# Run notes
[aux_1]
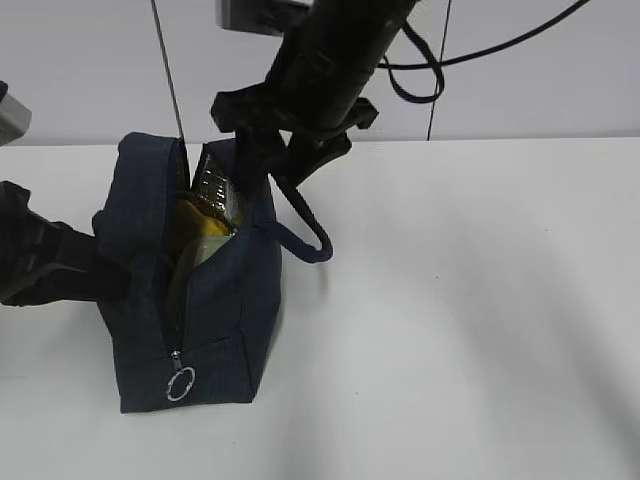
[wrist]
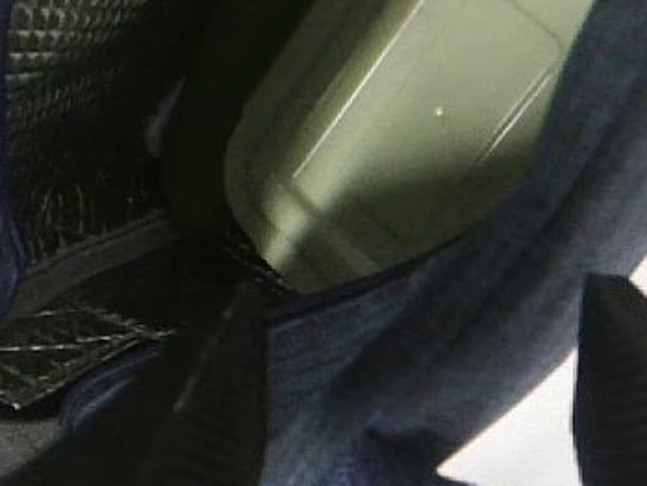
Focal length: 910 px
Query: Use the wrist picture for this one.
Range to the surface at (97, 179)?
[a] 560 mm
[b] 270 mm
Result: [b] 270 mm
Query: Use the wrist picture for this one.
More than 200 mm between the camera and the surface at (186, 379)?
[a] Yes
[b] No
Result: [b] No
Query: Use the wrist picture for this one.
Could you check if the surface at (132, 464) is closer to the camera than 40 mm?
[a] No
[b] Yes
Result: [a] No
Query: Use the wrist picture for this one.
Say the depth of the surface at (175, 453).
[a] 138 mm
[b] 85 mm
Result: [b] 85 mm
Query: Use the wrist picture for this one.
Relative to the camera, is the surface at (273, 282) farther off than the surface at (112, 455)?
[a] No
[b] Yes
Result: [b] Yes
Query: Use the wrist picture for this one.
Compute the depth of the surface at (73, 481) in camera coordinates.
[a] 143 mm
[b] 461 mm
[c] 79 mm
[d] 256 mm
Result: [c] 79 mm
